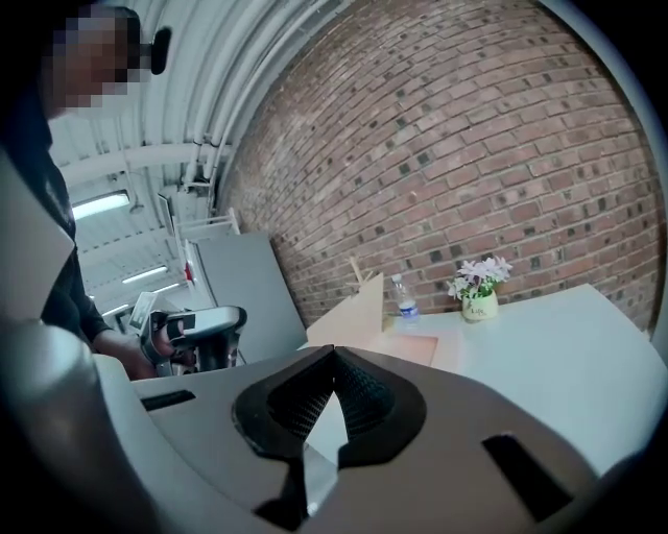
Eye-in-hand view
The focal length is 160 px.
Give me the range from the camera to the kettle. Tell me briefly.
No kettle in view, so I can't say.
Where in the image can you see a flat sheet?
(411,346)
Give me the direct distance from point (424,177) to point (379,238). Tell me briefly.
Somewhere around 30.1 cm.
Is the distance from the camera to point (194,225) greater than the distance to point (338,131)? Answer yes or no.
Yes
